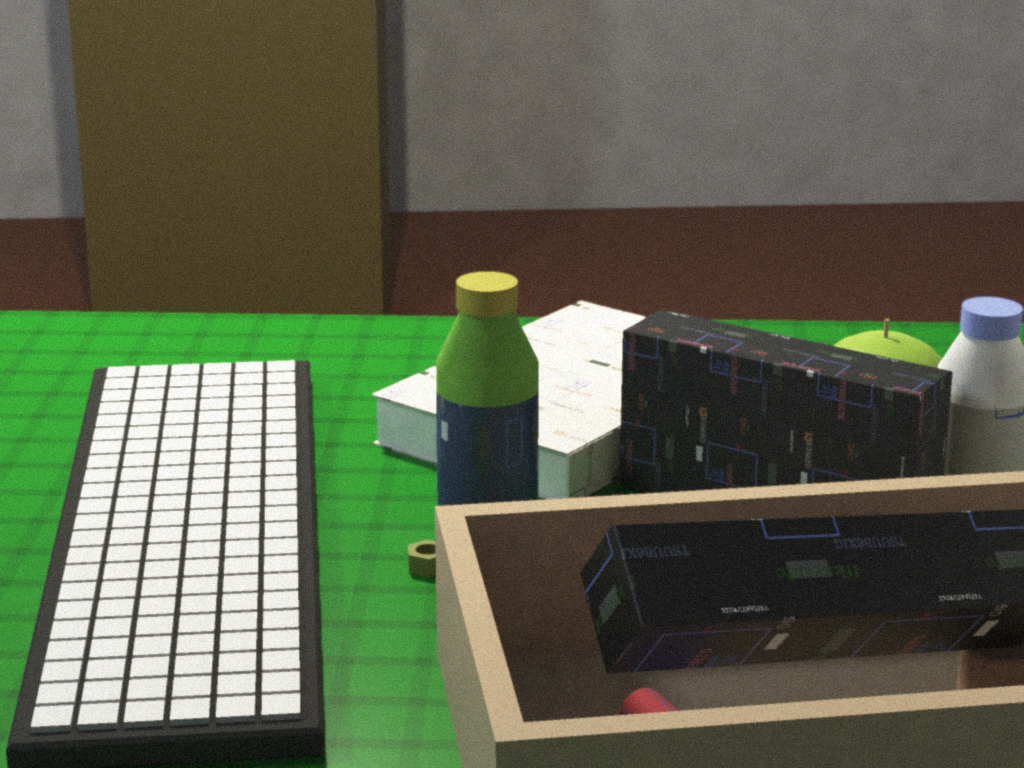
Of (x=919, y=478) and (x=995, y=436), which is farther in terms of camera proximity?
(x=995, y=436)

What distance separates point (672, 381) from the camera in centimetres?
107.9

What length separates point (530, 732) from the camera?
0.740 metres

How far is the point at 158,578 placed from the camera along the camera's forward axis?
3.222 feet

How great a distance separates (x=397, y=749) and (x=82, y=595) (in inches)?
7.36

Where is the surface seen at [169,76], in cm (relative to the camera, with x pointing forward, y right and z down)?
(302.1, -50.2, -45.0)

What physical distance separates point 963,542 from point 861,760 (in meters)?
0.134

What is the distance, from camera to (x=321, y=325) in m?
1.356

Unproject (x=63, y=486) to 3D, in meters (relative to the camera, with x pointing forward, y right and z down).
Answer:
(1.119, -0.243, 0.056)

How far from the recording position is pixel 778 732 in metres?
0.750

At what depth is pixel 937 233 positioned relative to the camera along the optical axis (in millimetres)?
3627

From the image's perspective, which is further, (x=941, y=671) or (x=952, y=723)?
(x=941, y=671)

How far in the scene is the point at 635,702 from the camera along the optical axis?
0.863 m

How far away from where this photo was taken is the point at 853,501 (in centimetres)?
93.4

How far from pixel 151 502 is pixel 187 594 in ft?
0.370

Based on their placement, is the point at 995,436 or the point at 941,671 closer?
the point at 941,671

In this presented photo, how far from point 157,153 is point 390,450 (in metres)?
1.991
